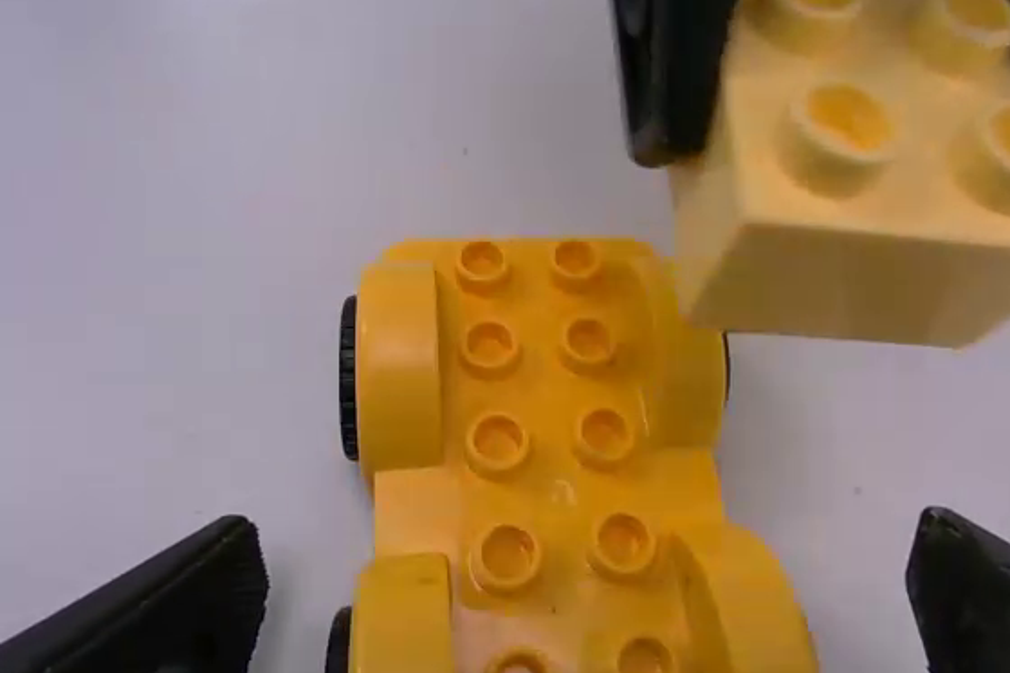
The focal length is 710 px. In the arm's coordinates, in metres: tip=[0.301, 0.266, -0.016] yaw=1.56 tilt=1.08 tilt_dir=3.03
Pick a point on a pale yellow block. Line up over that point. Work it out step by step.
Pale yellow block: pixel (884, 280)
Spot straight below the gripper: (584, 552)
Offset right in the picture ≈ 0.018 m
Offset up in the picture ≈ 0.010 m
Picture right, in the arm's axes = (cos(yaw), sin(yaw)) = (cos(1.56), sin(1.56)) = (0.011, 1.000)
Picture up, in the arm's axes = (-sin(yaw), cos(yaw)) = (-1.000, 0.011)
Move = offset right · picture right + offset up · picture up = 0.018 · (0.011, 1.000) + 0.010 · (-1.000, 0.011) = (-0.010, 0.018) m
Goal = tip + move = (0.301, 0.266) + (-0.010, 0.018) = (0.291, 0.284) m
Length of the move = √((-0.010)² + 0.018²) = 0.021 m
Already lined up (within 0.02 m)? 0.021 ≥ 0.02, so no
